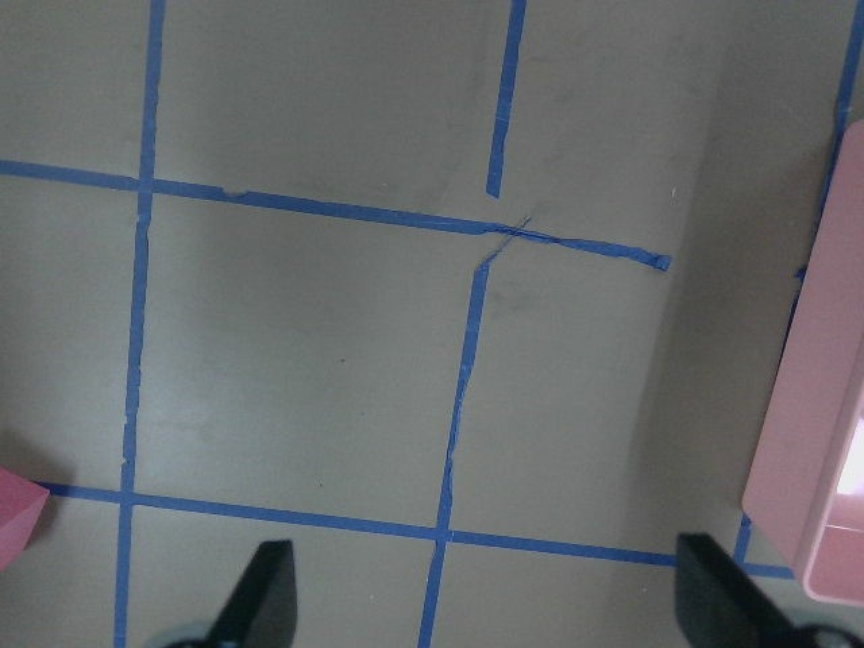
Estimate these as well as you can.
Distance from the fingertips to the pink cube near (22, 498): 42.7cm.
